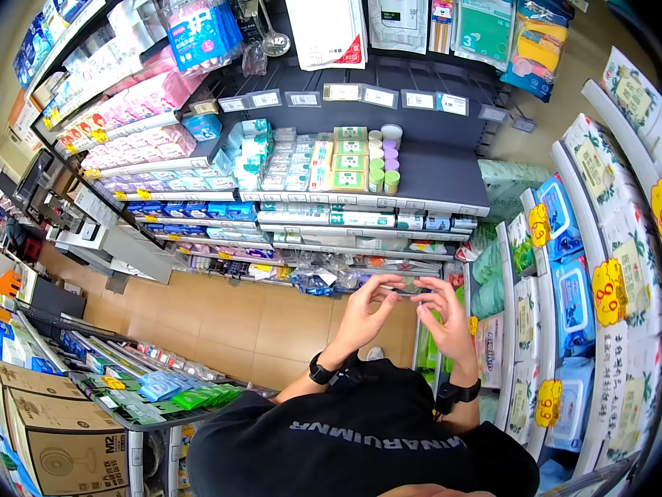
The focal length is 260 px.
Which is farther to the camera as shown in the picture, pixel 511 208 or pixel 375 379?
pixel 511 208

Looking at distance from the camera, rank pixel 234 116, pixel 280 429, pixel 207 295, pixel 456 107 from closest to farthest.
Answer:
pixel 280 429 → pixel 456 107 → pixel 234 116 → pixel 207 295

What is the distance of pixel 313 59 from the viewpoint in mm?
427

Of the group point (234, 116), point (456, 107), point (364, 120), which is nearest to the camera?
point (456, 107)

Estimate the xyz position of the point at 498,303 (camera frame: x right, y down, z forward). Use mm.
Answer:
(546, 179, 691)

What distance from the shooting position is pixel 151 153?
0.683 meters

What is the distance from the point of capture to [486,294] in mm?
768

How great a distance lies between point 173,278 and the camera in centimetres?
188.6

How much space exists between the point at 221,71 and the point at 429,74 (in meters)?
0.634

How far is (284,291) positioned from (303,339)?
37.9 cm

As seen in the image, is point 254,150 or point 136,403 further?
point 254,150

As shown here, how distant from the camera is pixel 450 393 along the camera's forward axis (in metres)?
0.347

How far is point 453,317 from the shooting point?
14.08 inches

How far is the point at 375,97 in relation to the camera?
1.503ft

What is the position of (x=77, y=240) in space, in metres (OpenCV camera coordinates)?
(-1.896, -0.059, 1.204)

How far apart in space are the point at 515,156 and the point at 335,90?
781mm

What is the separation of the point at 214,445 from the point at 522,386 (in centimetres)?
64.2

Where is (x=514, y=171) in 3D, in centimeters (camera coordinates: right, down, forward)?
(70.7, -29.0, 76.4)

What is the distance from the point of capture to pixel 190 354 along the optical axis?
5.035ft

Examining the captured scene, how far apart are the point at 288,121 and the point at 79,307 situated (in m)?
2.913

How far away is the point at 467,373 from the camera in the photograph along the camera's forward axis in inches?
13.69

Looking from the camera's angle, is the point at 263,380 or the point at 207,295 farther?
the point at 207,295

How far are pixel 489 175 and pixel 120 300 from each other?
2.985 meters
